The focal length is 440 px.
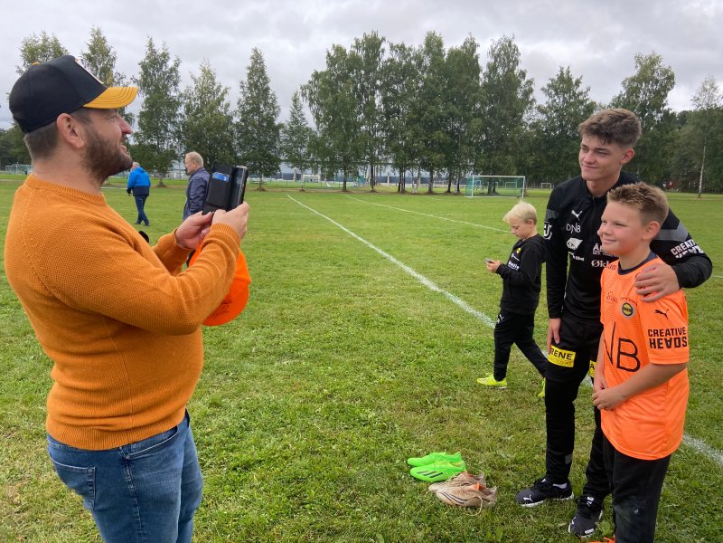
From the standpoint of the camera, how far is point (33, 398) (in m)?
4.06

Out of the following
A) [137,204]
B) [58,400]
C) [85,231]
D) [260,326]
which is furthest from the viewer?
[137,204]

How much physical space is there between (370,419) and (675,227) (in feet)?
8.95

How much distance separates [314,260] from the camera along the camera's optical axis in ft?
35.1

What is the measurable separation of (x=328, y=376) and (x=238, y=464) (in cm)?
153

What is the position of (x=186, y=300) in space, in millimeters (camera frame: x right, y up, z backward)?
(-541, -91, -1354)

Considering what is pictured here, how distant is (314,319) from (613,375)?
4.65 m

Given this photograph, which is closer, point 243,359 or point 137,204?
point 243,359

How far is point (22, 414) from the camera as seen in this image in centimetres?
383

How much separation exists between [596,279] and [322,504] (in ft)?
7.63

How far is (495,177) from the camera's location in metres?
50.4

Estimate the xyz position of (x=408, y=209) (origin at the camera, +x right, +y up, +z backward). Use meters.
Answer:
(2.87, 3.74, -26.44)

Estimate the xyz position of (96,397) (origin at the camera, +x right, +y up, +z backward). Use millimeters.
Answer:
(-877, -417, -1446)

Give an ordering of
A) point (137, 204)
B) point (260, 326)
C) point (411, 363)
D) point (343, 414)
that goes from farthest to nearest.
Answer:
point (137, 204), point (260, 326), point (411, 363), point (343, 414)

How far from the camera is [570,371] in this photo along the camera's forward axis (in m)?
2.90

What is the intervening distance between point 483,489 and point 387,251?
9.26 m

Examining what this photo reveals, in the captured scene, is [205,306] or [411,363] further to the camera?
[411,363]

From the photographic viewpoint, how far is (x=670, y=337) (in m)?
1.98

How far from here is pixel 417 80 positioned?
51250 millimetres

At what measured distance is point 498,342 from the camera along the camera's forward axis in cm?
451

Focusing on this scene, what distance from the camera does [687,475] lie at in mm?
3217

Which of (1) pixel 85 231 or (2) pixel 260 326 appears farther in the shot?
(2) pixel 260 326

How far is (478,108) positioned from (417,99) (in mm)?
7677
